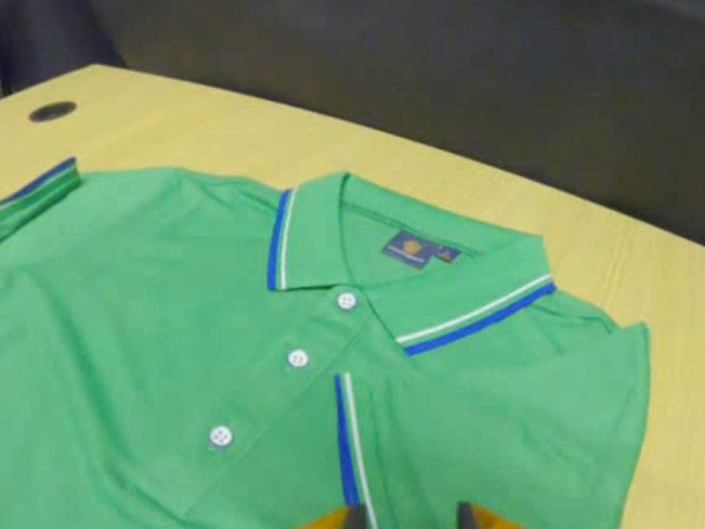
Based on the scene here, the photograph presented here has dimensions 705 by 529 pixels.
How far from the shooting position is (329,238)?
1.010ft

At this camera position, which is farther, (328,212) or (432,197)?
(432,197)

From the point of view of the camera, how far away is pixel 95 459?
0.173m

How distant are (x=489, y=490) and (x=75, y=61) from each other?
76.3 cm

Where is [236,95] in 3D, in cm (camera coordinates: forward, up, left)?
(52.6, 20.6, 12.7)

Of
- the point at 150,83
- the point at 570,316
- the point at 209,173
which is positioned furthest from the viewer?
the point at 150,83

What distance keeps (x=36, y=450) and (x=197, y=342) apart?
0.096 metres

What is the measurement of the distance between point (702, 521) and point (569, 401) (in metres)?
0.093

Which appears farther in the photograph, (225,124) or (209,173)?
(225,124)

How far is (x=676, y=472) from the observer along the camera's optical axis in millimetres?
183

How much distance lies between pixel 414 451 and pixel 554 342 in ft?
0.354

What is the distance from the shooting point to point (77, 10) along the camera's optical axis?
55.5 cm

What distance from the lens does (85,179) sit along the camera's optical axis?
14.06 inches

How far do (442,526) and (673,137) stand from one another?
0.341m

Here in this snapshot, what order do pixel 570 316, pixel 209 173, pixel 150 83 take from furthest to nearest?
pixel 150 83, pixel 209 173, pixel 570 316

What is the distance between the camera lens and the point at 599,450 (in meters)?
0.194

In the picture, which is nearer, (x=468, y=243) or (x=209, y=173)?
(x=468, y=243)

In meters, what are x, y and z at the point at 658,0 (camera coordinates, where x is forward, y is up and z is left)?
(0.271, 0.213, -0.203)

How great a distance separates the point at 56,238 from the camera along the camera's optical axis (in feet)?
0.994

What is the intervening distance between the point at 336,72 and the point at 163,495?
41.8cm

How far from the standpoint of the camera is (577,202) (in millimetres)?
393

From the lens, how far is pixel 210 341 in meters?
0.236

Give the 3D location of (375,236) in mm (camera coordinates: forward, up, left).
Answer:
(323, 19, -14)
